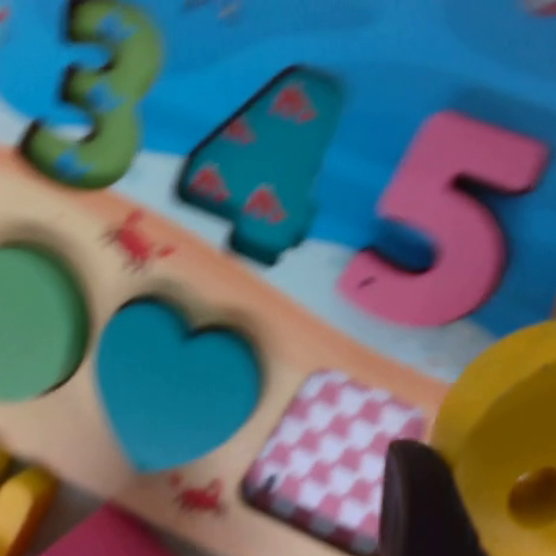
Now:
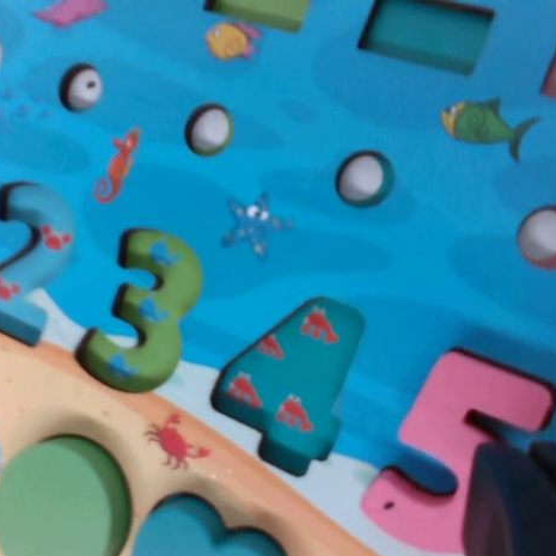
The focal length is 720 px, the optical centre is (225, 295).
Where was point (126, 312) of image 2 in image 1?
[73, 99]
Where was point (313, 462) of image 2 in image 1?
[286, 249]
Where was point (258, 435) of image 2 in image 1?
[227, 227]
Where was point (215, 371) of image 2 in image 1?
[179, 159]
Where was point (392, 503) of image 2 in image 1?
[370, 279]
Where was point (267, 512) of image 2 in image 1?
[236, 306]
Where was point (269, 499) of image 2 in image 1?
[240, 292]
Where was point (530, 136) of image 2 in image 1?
out of view
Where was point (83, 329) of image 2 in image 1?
[25, 122]
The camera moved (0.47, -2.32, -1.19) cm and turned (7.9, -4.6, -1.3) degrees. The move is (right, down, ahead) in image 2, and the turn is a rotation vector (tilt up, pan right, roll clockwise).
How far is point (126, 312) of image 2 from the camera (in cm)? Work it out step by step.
Same point in image 1: (73, 99)
Lens distortion: small
Without the rotation = (73, 99) rotated by (-7.9, 4.6, 1.3) degrees = (139, 202)
Disparity in y = 202 - 312 = -110 px
Pixels from centre = 202 - 295 = -93 px
Depth = (focal length * move down - pixels from centre * move ahead) / disparity = (720 * (-2.32) - (-93) * (-1.19)) / (-110) = (-1670.4 - 110.67) / (-110) = -1781.07 / (-110) = 16.2 cm
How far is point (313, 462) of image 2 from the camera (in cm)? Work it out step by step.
Same point in image 1: (286, 249)
Lens distortion: small
Without the rotation = (286, 249) rotated by (-7.9, 4.6, 1.3) degrees = (345, 351)
Disparity in y = 351 - 462 = -111 px
Pixels from centre = 351 - 295 = 56 px
Depth = (focal length * move down - pixels from centre * move ahead) / disparity = (720 * (-2.32) - 56 * (-1.19)) / (-111) = (-1670.4 - (-66.64)) / (-111) = -1603.76 / (-111) = 14.4 cm
